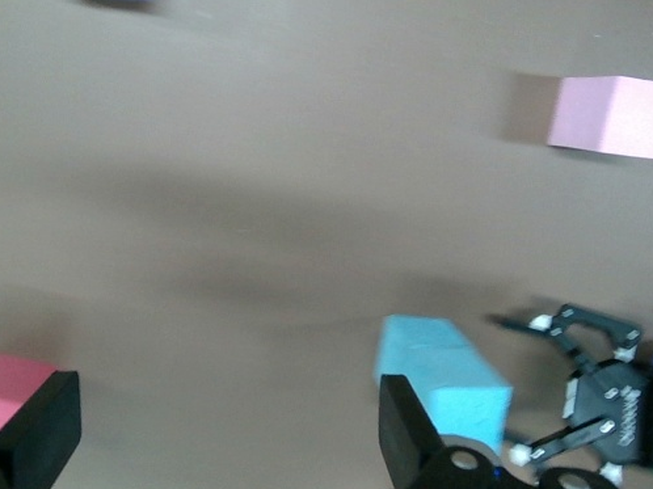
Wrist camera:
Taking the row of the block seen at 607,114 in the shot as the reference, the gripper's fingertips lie below it.
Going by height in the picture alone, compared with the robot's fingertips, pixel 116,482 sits lower.
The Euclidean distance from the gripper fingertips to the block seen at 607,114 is 37.6 cm.
